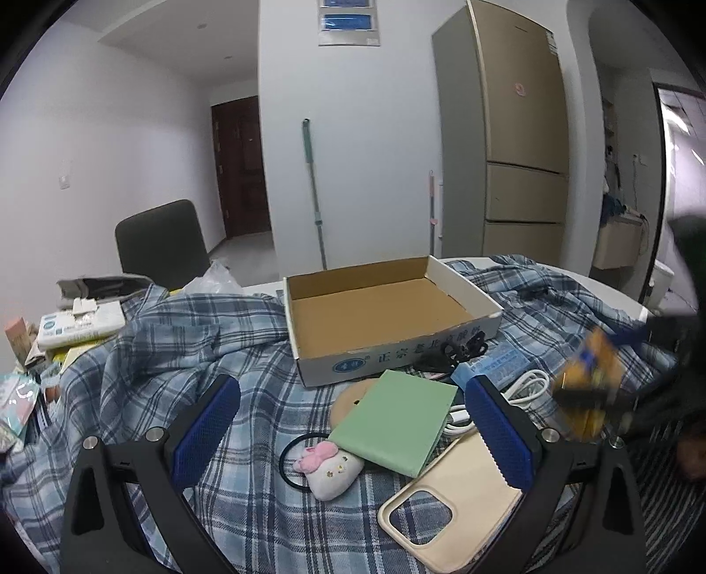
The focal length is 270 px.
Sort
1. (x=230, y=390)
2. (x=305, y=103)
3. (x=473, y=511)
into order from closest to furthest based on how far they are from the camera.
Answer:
(x=230, y=390) → (x=473, y=511) → (x=305, y=103)

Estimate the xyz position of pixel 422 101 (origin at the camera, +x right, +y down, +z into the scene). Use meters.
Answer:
(0.377, -1.062, 1.147)

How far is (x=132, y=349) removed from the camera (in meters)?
0.215

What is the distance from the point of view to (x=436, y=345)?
27.3 cm

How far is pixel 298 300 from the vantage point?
404mm

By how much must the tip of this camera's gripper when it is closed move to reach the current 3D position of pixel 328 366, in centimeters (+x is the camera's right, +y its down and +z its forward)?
(-2.2, 2.8, 11.6)

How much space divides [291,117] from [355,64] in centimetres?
45.3

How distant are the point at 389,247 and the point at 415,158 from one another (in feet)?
1.730

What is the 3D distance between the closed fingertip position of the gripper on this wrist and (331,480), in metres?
0.087

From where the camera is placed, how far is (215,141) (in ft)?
10.348

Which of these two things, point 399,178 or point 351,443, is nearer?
point 351,443

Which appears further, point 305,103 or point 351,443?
point 305,103

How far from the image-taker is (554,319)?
324mm

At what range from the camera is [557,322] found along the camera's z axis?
31.9cm

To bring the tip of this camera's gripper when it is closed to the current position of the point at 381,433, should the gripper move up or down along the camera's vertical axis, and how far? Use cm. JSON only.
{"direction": "down", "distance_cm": 6.3}

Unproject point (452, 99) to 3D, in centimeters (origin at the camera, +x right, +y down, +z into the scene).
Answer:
(48.8, -97.6, 100.4)

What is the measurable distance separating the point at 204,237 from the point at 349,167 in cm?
260.6

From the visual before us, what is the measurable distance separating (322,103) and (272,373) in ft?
4.480

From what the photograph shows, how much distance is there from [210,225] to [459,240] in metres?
3.231

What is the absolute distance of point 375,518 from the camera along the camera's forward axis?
0.137m

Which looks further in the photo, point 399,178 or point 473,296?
point 399,178

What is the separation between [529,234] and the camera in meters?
1.031

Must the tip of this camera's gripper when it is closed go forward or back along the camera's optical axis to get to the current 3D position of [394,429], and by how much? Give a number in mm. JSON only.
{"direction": "forward", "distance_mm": 50}

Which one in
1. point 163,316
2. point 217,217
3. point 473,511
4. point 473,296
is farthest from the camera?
point 217,217

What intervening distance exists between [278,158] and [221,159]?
2936mm

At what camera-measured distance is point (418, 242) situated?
1.522 meters

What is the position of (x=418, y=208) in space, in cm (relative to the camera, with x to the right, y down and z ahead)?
(37.1, -50.4, 143.0)
